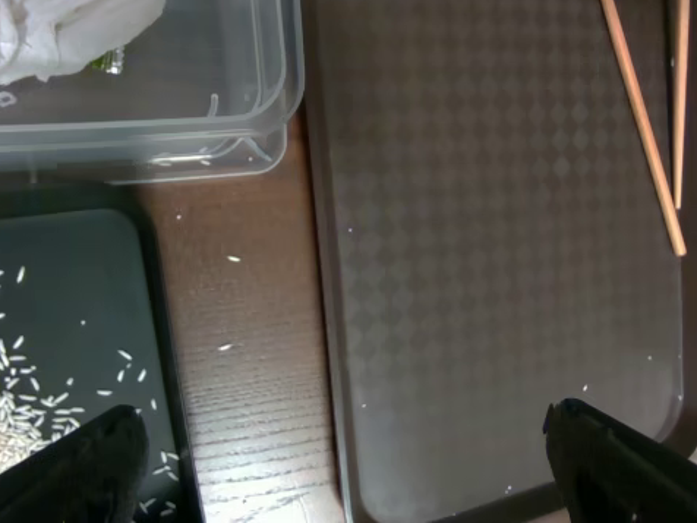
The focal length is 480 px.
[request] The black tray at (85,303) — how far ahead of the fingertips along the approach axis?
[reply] ~12.5 cm
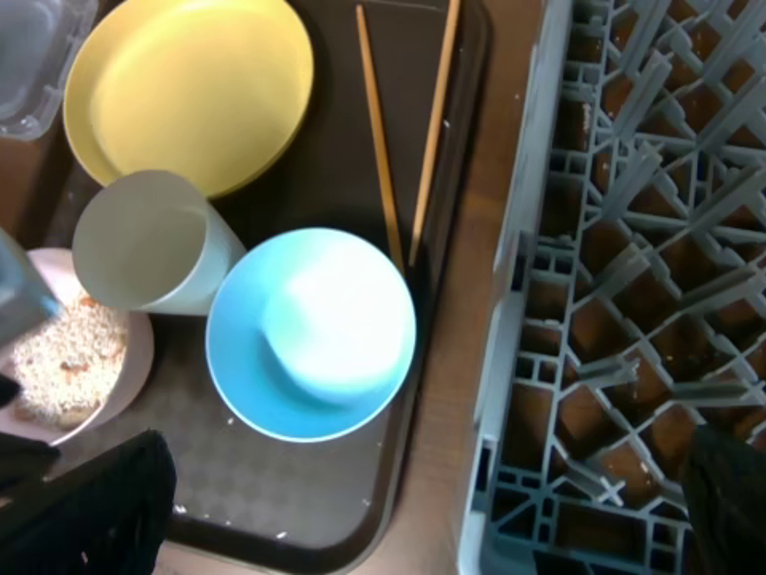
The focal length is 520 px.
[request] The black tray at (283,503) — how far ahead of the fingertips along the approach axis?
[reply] ~15.8 cm
